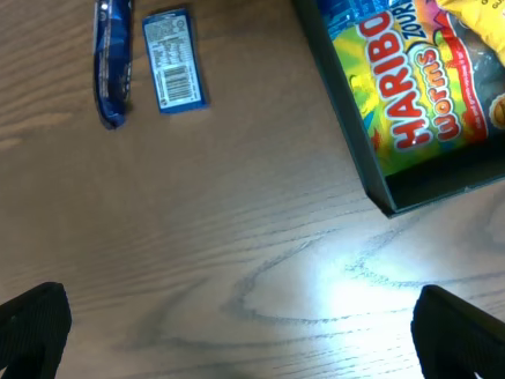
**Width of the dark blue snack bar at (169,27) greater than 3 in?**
no

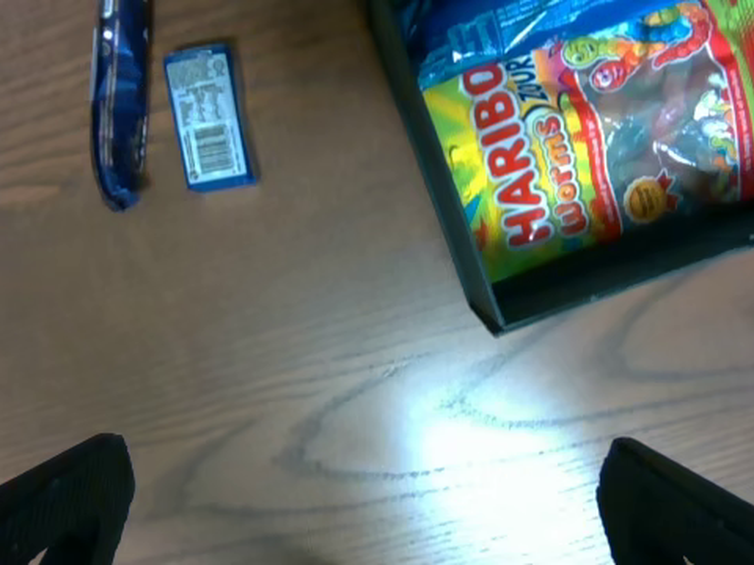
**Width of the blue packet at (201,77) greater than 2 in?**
no

